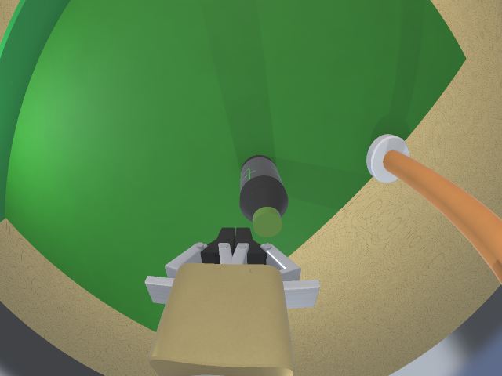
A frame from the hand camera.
fingertip offset to the spot at <110, 19> ... 0.230m left, 0.254m up and 0.227m forward
the spot at <154, 169> offset from the gripper tips along pointing direction ... 0.226m
fingertip-to-bottle lateral offset ... 0.024m right
the bottle z distance from camera ... 0.253m
the spot at <154, 169> left or right of hand ... Left
the spot at <121, 158> forward distance from tips along the gripper's pointing direction ... 0.225m
the spot at <121, 158> offset left or right of the gripper ... 0.222m left
